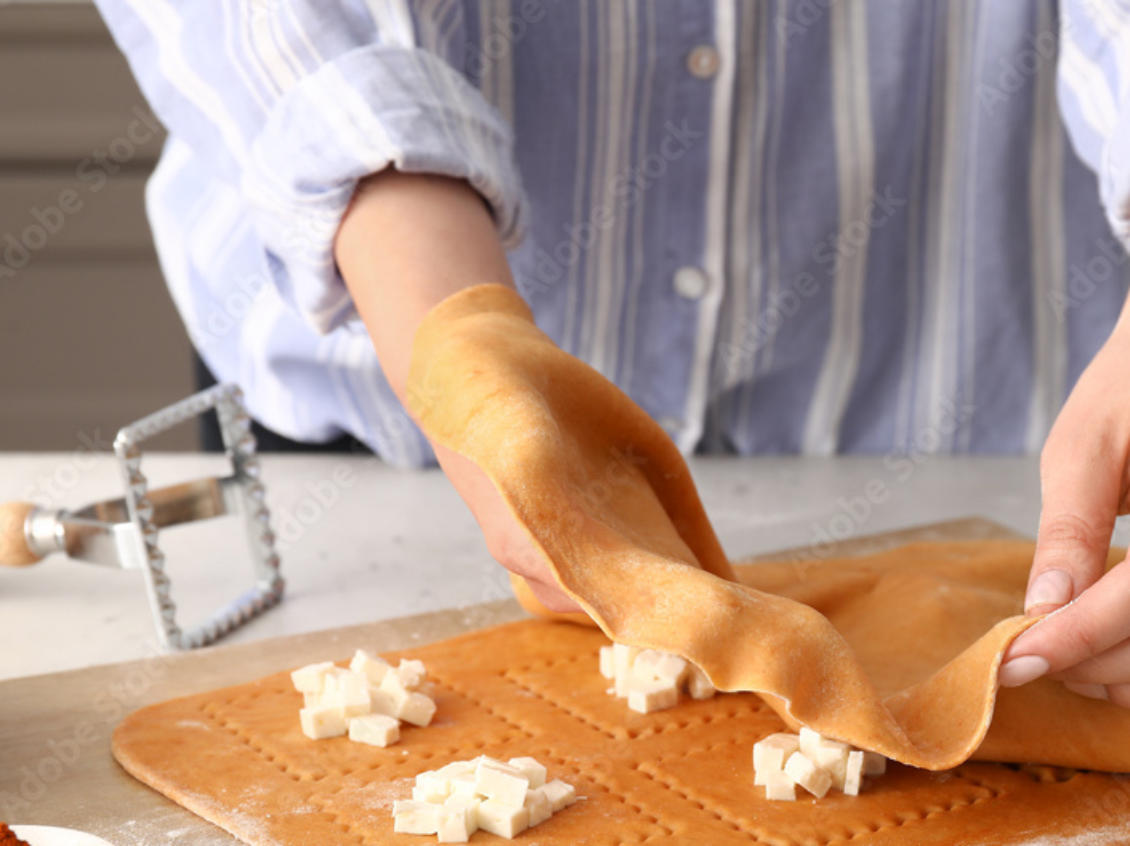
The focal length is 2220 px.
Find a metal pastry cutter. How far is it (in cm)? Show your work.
Location: (165, 510)
Edge pixels: (40, 555), (258, 465)
Size in pixels = sqrt((258 - 40)^2 + (555 - 465)^2) = 236 px
Actual size ≈ 7.2 cm
Distance = focal length * actual size / size in pixels = 2220 * 7.2 / 236 = 67.7 cm
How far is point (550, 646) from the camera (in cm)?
64.4
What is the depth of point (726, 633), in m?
0.528
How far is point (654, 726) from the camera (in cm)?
59.6
